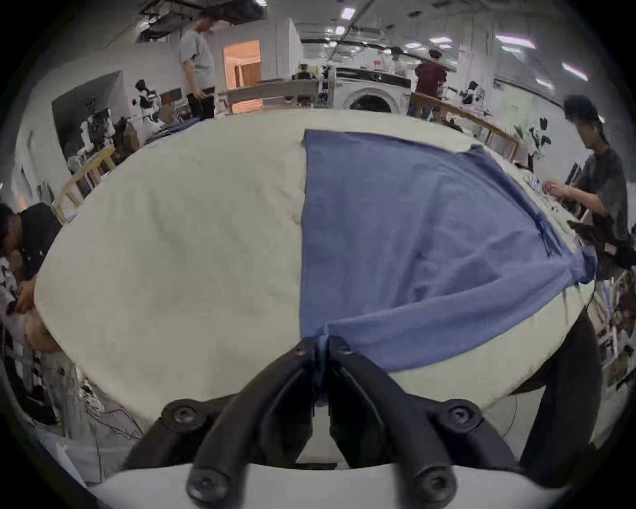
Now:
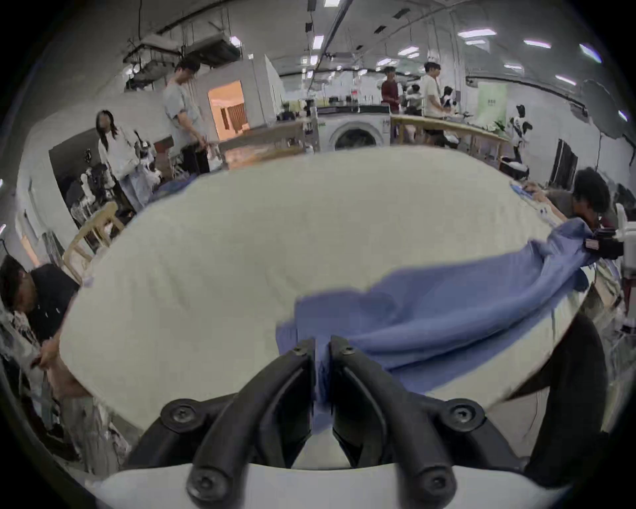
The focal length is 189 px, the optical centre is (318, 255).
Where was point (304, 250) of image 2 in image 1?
[308, 170]
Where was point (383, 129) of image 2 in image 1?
[401, 102]
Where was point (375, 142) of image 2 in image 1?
[391, 112]
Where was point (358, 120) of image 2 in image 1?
[378, 88]
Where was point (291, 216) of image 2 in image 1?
[296, 145]
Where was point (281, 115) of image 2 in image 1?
[297, 75]
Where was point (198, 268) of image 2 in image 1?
[183, 184]
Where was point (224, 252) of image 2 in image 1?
[215, 169]
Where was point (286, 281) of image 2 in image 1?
[281, 194]
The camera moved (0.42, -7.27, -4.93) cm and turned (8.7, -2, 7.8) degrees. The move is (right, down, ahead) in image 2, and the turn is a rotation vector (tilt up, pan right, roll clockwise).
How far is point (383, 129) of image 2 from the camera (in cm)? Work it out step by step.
Match in image 1: (401, 102)
Lens distortion: too large to triangulate
Depth by eye ≈ 123.1 cm
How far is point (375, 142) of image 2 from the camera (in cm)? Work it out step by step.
Match in image 1: (391, 112)
Lens distortion: too large to triangulate
Depth by eye ≈ 131.2 cm
